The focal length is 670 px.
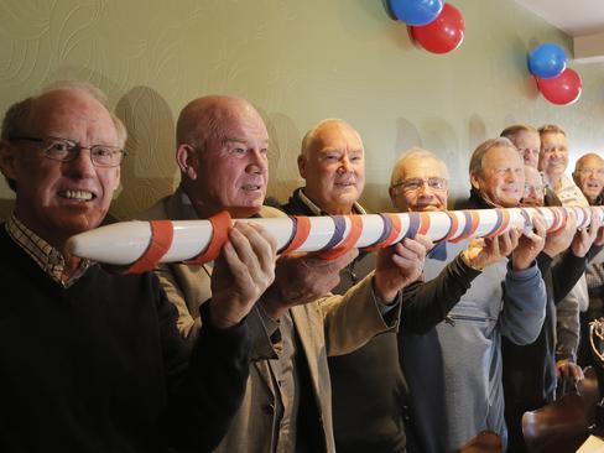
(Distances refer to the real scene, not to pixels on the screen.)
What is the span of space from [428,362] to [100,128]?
123 centimetres

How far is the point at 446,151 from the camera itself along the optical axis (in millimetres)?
3356

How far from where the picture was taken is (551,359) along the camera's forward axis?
2.42 meters

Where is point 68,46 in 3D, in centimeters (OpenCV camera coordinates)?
(-54, -42, 156)

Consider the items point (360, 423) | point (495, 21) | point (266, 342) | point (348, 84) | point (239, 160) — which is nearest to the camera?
point (266, 342)

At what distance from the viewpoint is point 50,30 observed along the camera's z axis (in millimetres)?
1516

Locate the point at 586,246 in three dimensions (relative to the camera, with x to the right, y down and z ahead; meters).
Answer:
(0.97, 0.07, 2.28)

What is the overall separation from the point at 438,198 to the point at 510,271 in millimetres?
352

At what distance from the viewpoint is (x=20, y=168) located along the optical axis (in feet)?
3.51

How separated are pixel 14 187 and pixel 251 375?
531mm

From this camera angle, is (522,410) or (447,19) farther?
(447,19)

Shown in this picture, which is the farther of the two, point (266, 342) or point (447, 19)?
point (447, 19)

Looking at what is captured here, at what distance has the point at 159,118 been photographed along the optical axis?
180 centimetres

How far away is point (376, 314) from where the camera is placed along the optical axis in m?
1.39

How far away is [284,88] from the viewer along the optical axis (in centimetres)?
228

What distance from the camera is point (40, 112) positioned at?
1.07 metres

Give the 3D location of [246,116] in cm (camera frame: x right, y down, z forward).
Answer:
(-12, -23, 141)

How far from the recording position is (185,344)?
117 centimetres

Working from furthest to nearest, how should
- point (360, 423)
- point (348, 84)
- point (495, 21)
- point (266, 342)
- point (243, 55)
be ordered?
1. point (495, 21)
2. point (348, 84)
3. point (243, 55)
4. point (360, 423)
5. point (266, 342)

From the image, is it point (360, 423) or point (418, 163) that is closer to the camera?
point (360, 423)

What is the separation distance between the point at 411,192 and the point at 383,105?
82 centimetres

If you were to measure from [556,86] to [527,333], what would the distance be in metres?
2.75

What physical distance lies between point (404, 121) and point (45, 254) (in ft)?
7.29
